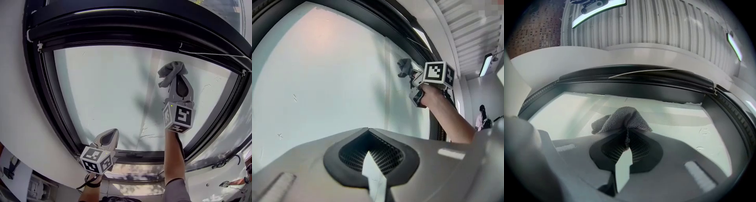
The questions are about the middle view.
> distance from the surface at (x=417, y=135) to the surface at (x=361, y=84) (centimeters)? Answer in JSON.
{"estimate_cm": 35.6}
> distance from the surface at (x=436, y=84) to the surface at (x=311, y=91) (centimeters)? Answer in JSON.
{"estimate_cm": 31.8}
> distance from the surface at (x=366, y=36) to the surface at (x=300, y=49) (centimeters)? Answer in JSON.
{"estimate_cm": 22.9}
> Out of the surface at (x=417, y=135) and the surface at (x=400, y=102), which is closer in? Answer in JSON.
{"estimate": "surface at (x=400, y=102)"}
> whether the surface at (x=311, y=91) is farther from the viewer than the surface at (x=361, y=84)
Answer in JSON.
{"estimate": false}
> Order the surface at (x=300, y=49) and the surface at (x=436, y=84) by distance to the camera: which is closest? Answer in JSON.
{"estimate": "surface at (x=300, y=49)"}
